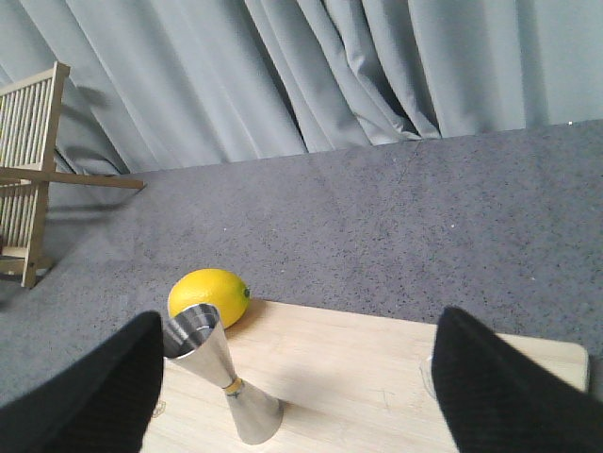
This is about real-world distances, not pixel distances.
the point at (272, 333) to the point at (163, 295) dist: 9.0 inches
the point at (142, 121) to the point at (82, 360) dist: 35.4 inches
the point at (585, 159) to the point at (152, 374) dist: 20.5 inches
